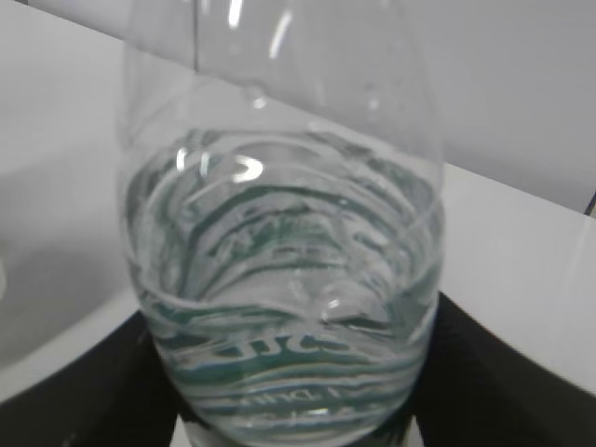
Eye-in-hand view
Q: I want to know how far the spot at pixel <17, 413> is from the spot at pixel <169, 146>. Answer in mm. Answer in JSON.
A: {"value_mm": 297}
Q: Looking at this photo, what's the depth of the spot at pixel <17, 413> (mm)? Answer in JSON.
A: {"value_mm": 65}
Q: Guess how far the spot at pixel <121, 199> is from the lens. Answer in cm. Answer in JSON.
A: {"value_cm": 30.2}
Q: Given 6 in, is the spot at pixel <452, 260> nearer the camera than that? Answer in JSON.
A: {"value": false}
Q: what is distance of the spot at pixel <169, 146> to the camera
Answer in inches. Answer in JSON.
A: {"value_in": 13.6}
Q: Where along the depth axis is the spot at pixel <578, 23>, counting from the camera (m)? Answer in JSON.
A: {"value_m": 0.293}
